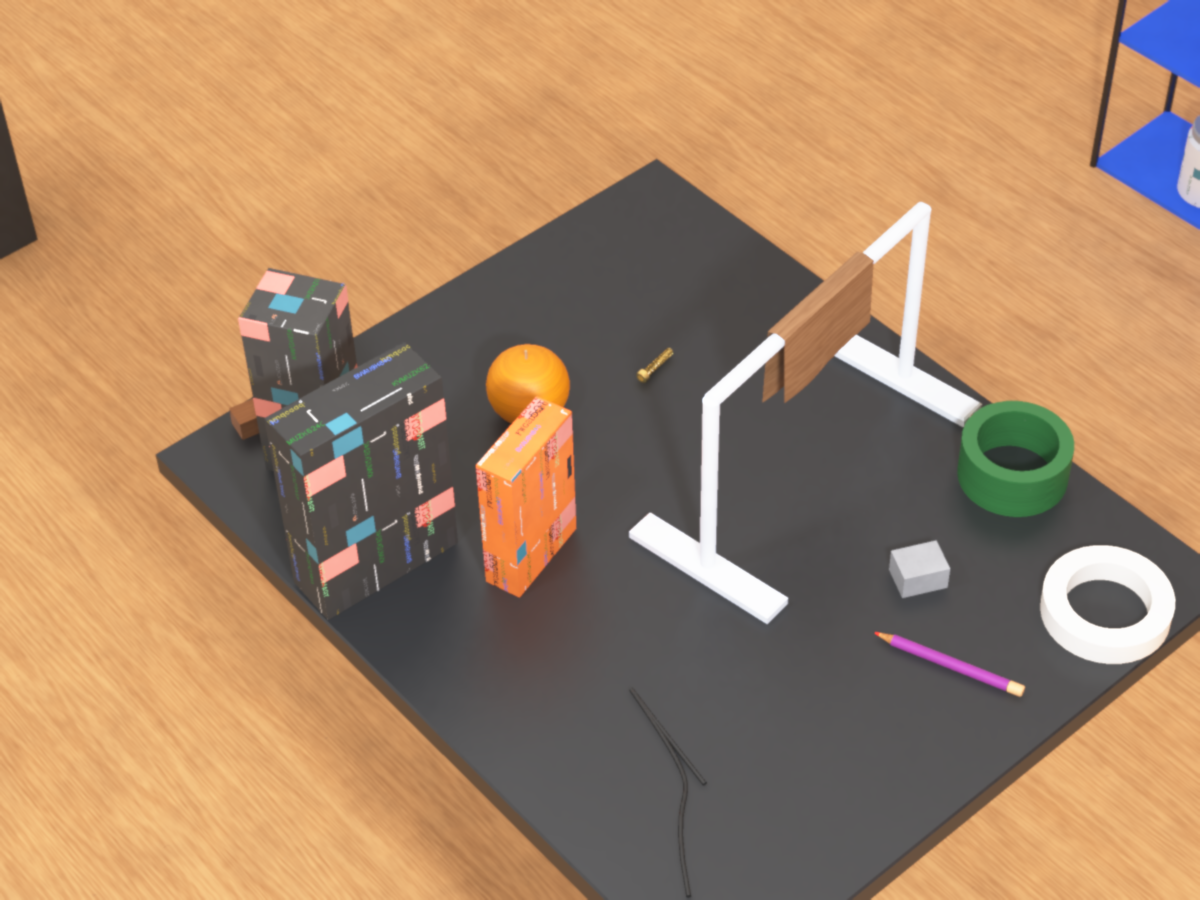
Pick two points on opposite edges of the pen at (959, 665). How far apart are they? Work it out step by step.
Real span: about 13.9 cm
Endpoints: (875, 632), (1023, 691)
Span in the image = sqrt((1023 - 875)^2 + (691 - 632)^2) = 159 px
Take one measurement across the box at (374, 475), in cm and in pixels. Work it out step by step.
Real span: about 16.2 cm
Endpoints: (284, 525), (447, 436)
Span in the image = sqrt((447 - 284)^2 + (525 - 436)^2) = 186 px
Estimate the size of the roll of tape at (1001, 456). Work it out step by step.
Real span: about 10.1 cm
Endpoints: (960, 450), (1070, 466)
Span in the image = sqrt((1070 - 960)^2 + (466 - 450)^2) = 111 px
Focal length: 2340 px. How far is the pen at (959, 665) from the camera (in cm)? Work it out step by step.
Distance from the camera = focal length * real span / span in the image = 2340 * 13.9 / 159 = 204.6 cm
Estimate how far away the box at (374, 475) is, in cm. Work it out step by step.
Distance from the camera = focal length * real span / span in the image = 2340 * 16.2 / 186 = 203.8 cm
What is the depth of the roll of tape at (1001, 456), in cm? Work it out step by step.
Distance from the camera = focal length * real span / span in the image = 2340 * 10.1 / 111 = 212.9 cm
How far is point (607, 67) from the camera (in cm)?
365.8
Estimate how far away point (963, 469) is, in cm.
218.4
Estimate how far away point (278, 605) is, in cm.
294.6
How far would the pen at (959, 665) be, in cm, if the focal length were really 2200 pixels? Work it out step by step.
Distance from the camera = focal length * real span / span in the image = 2200 * 13.9 / 159 = 192.3 cm
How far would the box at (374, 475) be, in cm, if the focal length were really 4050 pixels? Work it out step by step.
Distance from the camera = focal length * real span / span in the image = 4050 * 16.2 / 186 = 352.7 cm
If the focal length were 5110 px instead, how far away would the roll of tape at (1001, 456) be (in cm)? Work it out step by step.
Distance from the camera = focal length * real span / span in the image = 5110 * 10.1 / 111 = 465.0 cm
